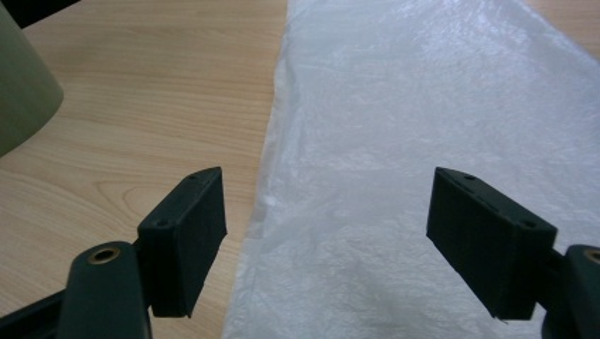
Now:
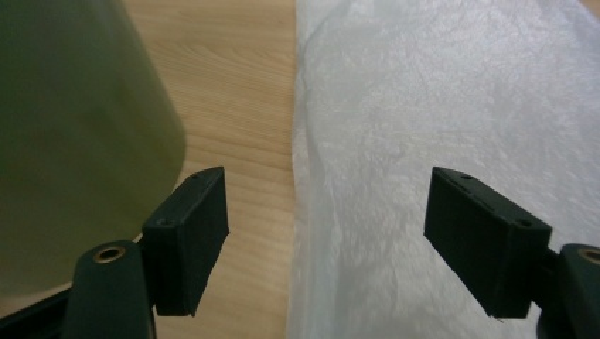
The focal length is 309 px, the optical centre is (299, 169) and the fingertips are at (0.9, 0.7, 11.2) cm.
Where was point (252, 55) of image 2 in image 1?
[252, 33]
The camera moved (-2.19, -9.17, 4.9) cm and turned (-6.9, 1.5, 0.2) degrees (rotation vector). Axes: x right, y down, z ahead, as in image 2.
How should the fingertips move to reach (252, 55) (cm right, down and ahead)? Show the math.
Same point in image 1: (252, 33)
Lens distortion: small
Corrected for the turn = (252, 33) rotated by (6.9, -1.5, -0.2) degrees = (240, -15)
Disparity in y = -15 − 55 = -70 px
Pixels from centre = -15 − 169 = -184 px
Depth = (focal length × move down − pixels from centre × move ahead) / disparity = (309 × (-9.17) − (-184) × 4.9) / (-70) = (-2833.53 − (-901.6)) / (-70) = -1931.93 / (-70) = 27.6 cm
Right of the camera = (x − centre x) × depth / focal length = (252 − 299) × 27.6 / 309 = -4.2 cm
Down from the camera = (y − centre y) × depth / focal length = (55 − 169) × 27.6 / 309 = -10.2 cm
Offset = (right, down, depth) − fingertips = (-4.2, -10.2, 27.6) − (0.9, 0.7, 11.2) = (-5.1, -10.9, 16.4) cm
Between the fingers? no
